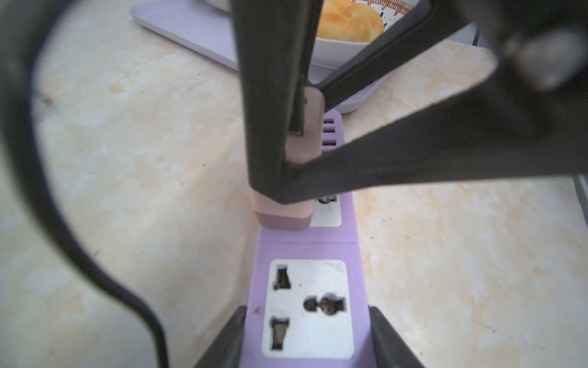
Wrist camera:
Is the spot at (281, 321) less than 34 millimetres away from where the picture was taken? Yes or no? No.
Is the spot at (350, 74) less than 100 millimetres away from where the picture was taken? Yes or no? Yes.
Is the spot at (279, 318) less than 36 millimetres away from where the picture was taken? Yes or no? No.
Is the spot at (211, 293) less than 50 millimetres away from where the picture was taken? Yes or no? No.
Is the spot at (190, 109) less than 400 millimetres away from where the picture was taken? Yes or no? Yes.
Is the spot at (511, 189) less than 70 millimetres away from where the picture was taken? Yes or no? No.
